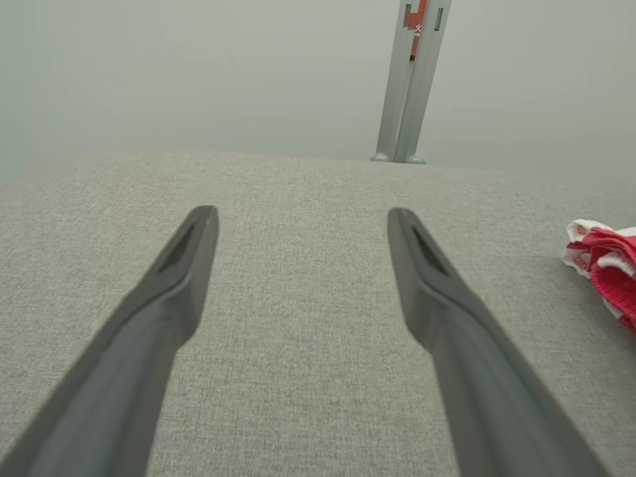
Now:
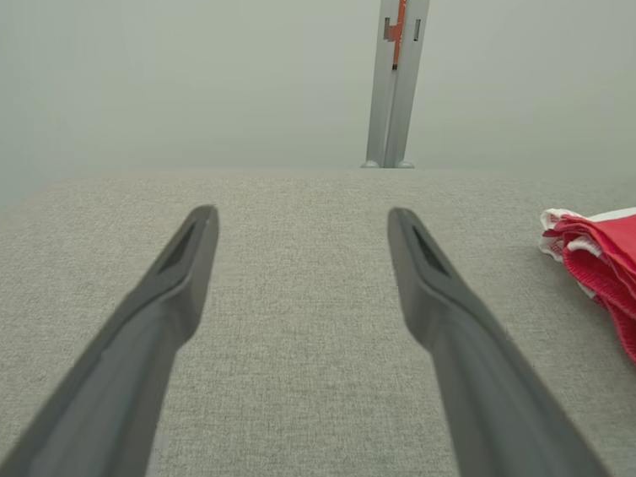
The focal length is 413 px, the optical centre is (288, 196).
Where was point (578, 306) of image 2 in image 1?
[602, 327]
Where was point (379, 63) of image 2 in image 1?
[397, 52]
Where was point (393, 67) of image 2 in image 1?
[410, 57]
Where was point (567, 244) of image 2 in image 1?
[596, 259]
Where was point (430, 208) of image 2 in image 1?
[447, 210]
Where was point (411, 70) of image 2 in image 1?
[429, 61]
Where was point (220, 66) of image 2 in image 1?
[231, 46]
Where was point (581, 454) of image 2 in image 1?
on the gripper
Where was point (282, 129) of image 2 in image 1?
[292, 115]
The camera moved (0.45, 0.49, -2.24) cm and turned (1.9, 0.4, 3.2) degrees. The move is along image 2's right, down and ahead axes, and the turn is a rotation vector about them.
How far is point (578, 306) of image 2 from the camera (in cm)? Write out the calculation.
Same point in image 1: (602, 327)
Lens distortion: too large to triangulate
Depth by eye ≈ 27.4 cm
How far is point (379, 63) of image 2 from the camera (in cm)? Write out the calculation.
Same point in image 1: (397, 52)
Lens distortion: small
Without the rotation = (397, 52) rotated by (-1.9, -0.4, -3.2) degrees = (385, 62)
Parallax in x = 385 - 379 = 6 px, too small to triangulate
Depth by eye ≈ 72.5 cm
